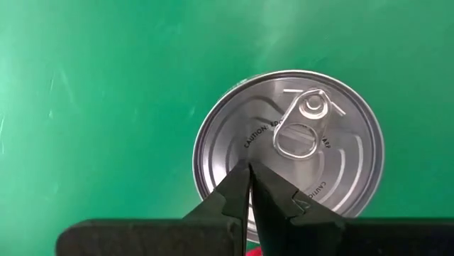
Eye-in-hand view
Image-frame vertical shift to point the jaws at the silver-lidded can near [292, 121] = up
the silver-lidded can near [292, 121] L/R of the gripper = right
